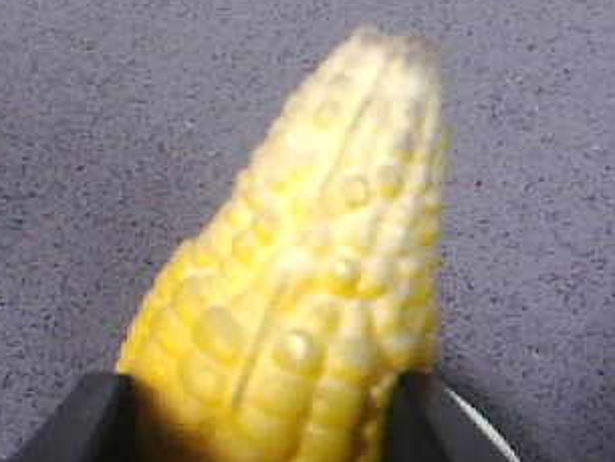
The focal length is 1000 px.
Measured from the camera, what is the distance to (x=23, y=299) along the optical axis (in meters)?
0.461

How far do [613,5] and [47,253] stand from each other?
31.2 centimetres

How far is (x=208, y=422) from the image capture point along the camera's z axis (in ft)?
0.358

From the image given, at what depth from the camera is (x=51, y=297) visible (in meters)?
0.460

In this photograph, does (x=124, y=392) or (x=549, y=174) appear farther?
(x=549, y=174)

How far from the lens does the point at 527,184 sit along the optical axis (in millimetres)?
468

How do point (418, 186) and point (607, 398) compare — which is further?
point (607, 398)

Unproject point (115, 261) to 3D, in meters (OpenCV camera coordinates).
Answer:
(-0.090, 0.015, 0.467)

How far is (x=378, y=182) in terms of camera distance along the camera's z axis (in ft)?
0.376

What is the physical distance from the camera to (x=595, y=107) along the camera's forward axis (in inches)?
19.15

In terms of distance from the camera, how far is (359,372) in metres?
0.110

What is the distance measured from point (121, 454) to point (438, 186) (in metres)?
0.050

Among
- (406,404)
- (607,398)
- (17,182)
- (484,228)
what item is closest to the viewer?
(406,404)

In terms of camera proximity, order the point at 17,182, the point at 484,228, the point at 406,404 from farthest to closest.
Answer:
the point at 17,182
the point at 484,228
the point at 406,404

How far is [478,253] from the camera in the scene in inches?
17.79

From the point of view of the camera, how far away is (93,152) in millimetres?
503

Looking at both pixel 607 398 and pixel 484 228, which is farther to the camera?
pixel 484 228

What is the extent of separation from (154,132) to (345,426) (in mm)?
411

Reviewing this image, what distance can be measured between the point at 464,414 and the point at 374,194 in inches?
1.04

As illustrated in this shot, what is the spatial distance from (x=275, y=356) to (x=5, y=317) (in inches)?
14.73

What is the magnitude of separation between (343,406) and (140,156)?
1.322ft

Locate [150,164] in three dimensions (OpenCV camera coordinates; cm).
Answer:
(-7.9, -3.3, 49.5)

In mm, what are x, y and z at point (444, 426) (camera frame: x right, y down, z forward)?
(14, 20, 102)
